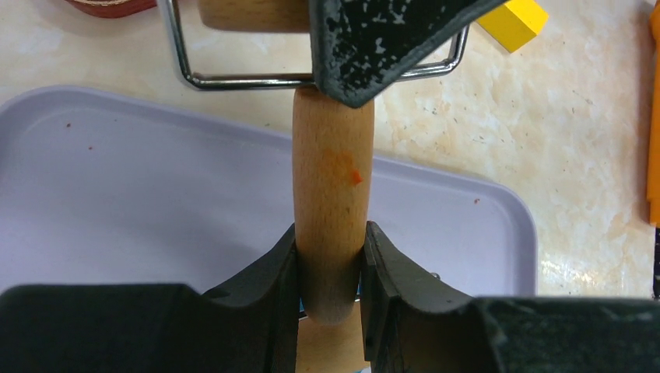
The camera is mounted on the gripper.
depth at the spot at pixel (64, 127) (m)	0.166
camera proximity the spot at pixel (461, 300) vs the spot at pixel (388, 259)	spot at pixel (461, 300)
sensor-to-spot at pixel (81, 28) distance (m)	0.179
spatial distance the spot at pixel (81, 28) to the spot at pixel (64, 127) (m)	0.057
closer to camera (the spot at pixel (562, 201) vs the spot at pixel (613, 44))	spot at pixel (562, 201)
